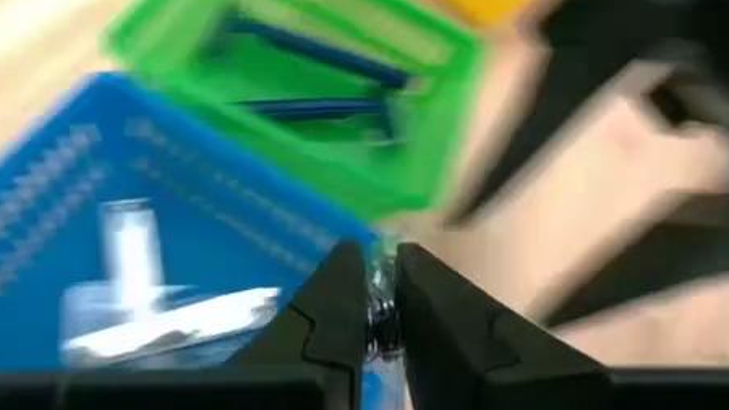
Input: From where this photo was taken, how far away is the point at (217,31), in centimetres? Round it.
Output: 27 cm.
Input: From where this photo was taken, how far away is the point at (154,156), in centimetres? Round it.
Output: 22 cm.
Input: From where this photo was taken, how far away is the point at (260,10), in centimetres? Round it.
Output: 28 cm.
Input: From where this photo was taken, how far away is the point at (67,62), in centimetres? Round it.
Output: 25 cm.
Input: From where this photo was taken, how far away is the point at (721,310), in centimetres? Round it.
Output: 33 cm.
